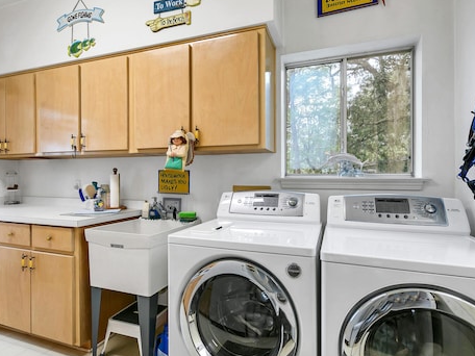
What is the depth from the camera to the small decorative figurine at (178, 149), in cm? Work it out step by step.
Opposite edges: (180, 128), (180, 170)
Real span across the line of sight: about 26.9 cm
Apparent span = 170 - 128 = 42 px
Focal length: about 280 px
Distance = focal length * real span / apparent span = 280 * 26.9 / 42 = 179.3 cm
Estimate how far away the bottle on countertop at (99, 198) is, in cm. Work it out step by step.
Opposite edges: (100, 187), (98, 210)
Real span across the line of sight: about 19.7 cm
Apparent span = sqrt((100 - 98)^2 + (210 - 187)^2) = 23 px
Distance = focal length * real span / apparent span = 280 * 19.7 / 23 = 239.8 cm
